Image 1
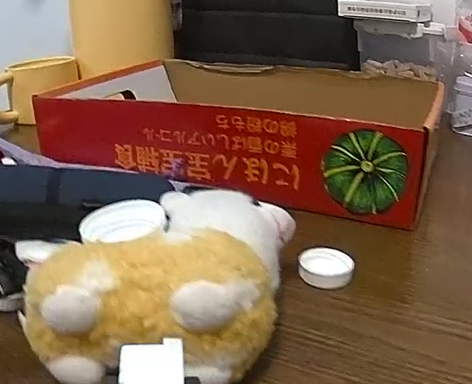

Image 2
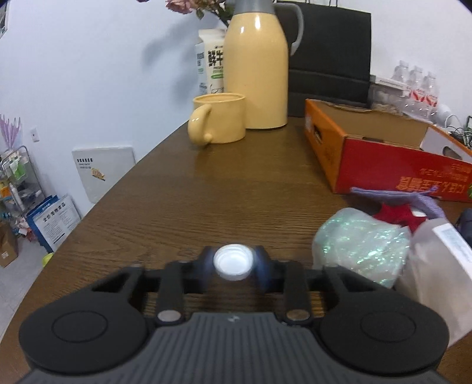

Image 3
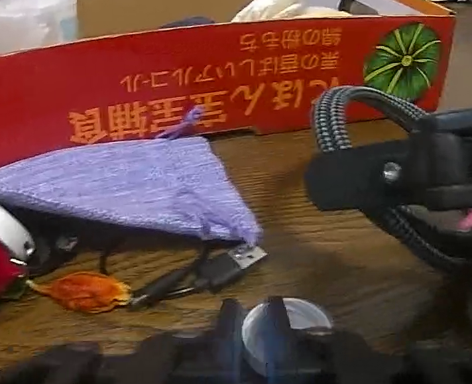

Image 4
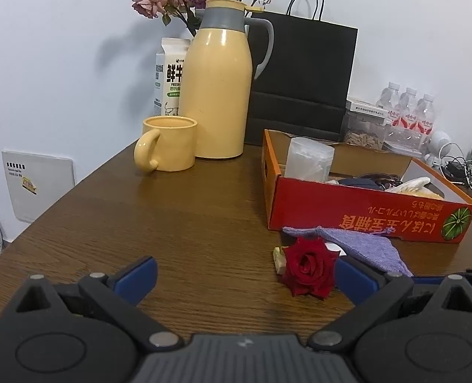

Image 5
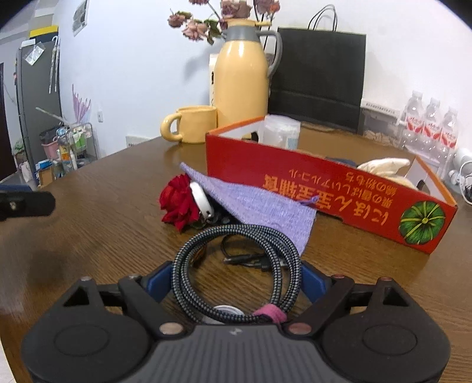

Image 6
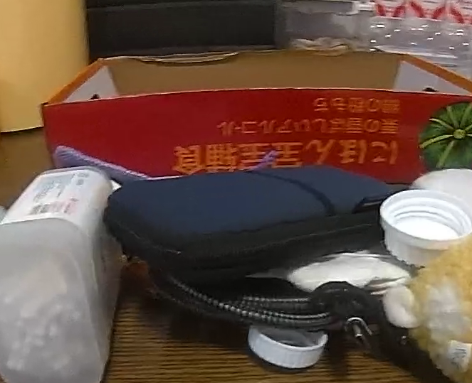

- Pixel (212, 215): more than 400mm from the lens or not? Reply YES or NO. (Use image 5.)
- NO
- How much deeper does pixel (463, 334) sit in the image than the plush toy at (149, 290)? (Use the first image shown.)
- The depth of pixel (463, 334) exceeds that of the plush toy at (149, 290) by 54mm.
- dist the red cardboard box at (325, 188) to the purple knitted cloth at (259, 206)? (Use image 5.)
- The Euclidean distance from the red cardboard box at (325, 188) to the purple knitted cloth at (259, 206) measures 75mm.
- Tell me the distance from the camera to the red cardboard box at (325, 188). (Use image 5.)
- In camera coordinates, the red cardboard box at (325, 188) has a depth of 227mm.
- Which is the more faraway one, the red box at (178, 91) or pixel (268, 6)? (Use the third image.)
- Of the red box at (178, 91) and pixel (268, 6), the camera is farther from pixel (268, 6).
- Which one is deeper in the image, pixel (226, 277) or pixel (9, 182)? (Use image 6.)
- Comparing pixel (226, 277) and pixel (9, 182), the more distant object is pixel (9, 182).
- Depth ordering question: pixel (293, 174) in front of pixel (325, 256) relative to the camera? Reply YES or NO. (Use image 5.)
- NO
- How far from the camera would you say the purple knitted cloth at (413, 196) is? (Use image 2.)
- In camera coordinates, the purple knitted cloth at (413, 196) has a depth of 133mm.
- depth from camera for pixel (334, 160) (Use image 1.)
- By my estimate, pixel (334, 160) is 356mm from the camera.
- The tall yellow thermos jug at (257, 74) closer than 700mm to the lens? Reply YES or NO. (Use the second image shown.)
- YES
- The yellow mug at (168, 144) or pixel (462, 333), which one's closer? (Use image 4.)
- When pixel (462, 333) and the yellow mug at (168, 144) are compared by distance to the camera, the closer is pixel (462, 333).
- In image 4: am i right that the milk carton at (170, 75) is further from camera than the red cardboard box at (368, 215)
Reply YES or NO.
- YES
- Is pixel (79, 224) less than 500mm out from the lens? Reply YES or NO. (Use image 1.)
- YES
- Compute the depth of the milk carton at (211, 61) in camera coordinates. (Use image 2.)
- Relative to the camera, the milk carton at (211, 61) sits at a depth of 440mm.
